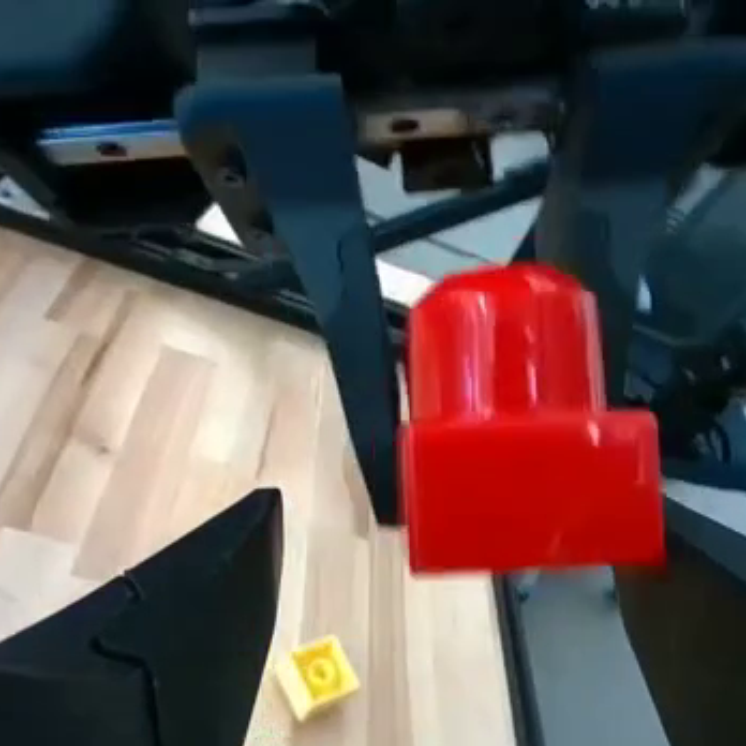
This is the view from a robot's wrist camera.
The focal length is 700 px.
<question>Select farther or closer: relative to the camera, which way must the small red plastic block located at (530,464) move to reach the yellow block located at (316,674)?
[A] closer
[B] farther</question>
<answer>B</answer>
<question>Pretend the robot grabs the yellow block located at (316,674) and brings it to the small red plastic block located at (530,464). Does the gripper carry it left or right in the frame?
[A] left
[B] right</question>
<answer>B</answer>
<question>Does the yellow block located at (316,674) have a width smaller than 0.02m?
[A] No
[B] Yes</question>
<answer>A</answer>
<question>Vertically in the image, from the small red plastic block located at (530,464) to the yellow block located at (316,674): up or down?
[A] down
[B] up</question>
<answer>A</answer>
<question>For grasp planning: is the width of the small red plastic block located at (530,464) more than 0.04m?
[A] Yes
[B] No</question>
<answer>B</answer>
